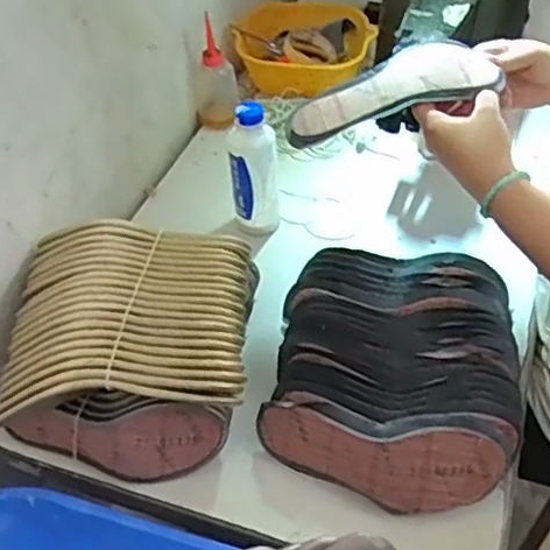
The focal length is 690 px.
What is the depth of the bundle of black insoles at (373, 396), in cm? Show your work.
Endpoints: (257, 414), (523, 412)
Real span ≈ 26.8 cm
Span in pixels = √((523 − 257)² + (414 − 412)²) = 266 px
Depth = focal length × real span ÷ span in pixels = 690 × 26.8 ÷ 266 = 69.5 cm
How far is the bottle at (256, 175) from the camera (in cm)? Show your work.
Endpoints: (251, 100), (255, 234)
Real span ≈ 16.2 cm
Span in pixels = √((255 − 251)² + (234 − 100)²) = 134 px
Depth = focal length × real span ÷ span in pixels = 690 × 16.2 ÷ 134 = 83.4 cm
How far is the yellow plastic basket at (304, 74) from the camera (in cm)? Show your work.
Endpoints: (230, 33), (378, 33)
Real span ≈ 23.7 cm
Span in pixels = 378 − 230 = 148 px
Depth = focal length × real span ÷ span in pixels = 690 × 23.7 ÷ 148 = 110.5 cm
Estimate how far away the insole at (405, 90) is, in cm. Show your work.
Endpoints: (286, 127), (498, 66)
Real span ≈ 22.4 cm
Span in pixels = √((498 − 286)² + (127 − 66)²) = 221 px
Depth = focal length × real span ÷ span in pixels = 690 × 22.4 ÷ 221 = 69.9 cm
